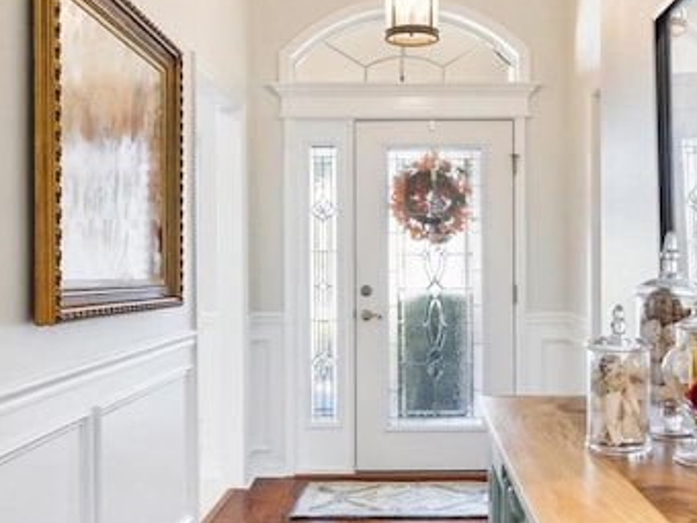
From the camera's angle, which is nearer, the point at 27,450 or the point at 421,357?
the point at 27,450

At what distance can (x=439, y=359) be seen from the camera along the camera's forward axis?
4.77 meters

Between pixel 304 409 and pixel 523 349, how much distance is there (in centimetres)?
131

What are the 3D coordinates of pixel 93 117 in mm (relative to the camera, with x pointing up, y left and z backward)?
(409, 724, -2432)

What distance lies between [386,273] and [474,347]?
669 millimetres

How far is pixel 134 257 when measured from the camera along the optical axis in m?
2.80

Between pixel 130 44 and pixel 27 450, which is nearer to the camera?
pixel 27 450

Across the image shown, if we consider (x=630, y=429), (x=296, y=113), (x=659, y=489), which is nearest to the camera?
(x=659, y=489)

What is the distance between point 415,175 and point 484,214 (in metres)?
0.46

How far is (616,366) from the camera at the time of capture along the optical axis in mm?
1460

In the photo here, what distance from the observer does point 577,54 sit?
4394 millimetres

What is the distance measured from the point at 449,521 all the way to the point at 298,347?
137 cm

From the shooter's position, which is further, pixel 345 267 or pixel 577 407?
pixel 345 267

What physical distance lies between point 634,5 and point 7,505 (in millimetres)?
2089

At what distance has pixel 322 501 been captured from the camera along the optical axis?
4.28 m

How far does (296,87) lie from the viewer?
4705 mm

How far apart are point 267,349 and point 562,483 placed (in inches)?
140

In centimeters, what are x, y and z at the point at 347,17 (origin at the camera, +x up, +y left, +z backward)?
(139, 0, -476)

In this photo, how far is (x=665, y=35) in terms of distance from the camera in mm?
2000

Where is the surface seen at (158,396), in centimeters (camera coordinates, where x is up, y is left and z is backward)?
(-51, 70, -313)

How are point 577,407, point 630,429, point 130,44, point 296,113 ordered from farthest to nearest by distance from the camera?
point 296,113 > point 130,44 > point 577,407 > point 630,429

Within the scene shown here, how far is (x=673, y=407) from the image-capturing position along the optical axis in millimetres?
1611

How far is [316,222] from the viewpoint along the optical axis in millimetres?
4802
